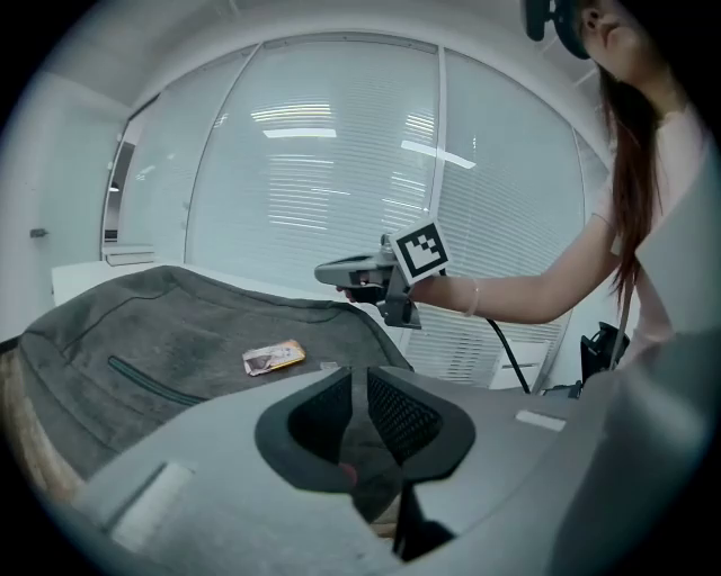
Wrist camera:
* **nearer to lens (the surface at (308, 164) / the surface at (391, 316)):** The surface at (391, 316)
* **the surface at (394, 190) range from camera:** 588 mm
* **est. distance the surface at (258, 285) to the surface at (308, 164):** 511 mm
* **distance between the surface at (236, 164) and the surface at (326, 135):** 424 mm
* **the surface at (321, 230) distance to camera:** 614 mm
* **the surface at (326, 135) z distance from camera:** 547 mm
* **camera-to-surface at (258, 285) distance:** 596 mm
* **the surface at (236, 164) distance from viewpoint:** 562 mm
